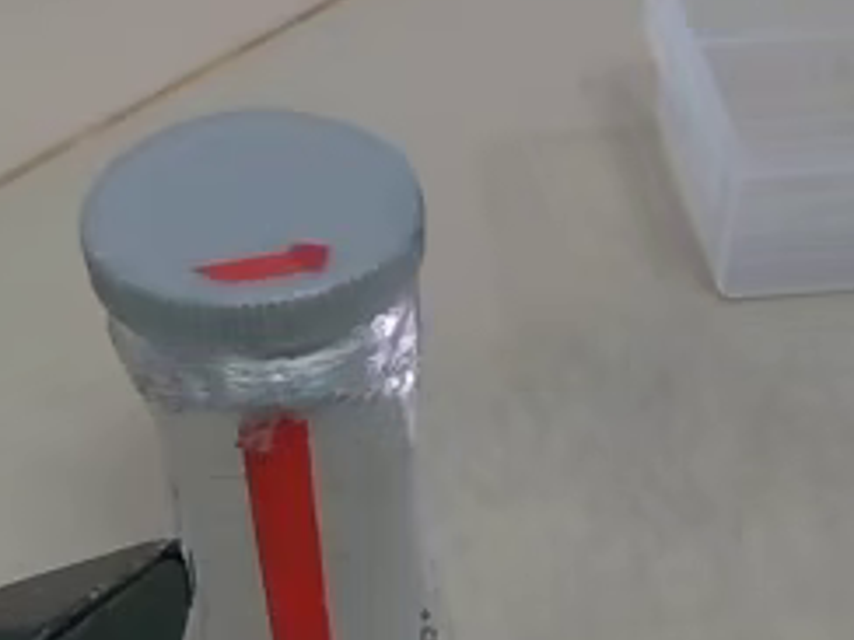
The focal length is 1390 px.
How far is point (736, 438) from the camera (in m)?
0.312
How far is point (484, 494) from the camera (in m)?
0.301
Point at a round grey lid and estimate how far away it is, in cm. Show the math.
Pixel: (250, 232)
Endpoints: (82, 230), (421, 230)
Size in pixels = 421 − 82 = 339 px
True size ≈ 4.8 cm
Distance from the camera = focal length × true size ÷ size in pixels = 1390 × 4.8 ÷ 339 = 19.7 cm
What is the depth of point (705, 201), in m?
0.343
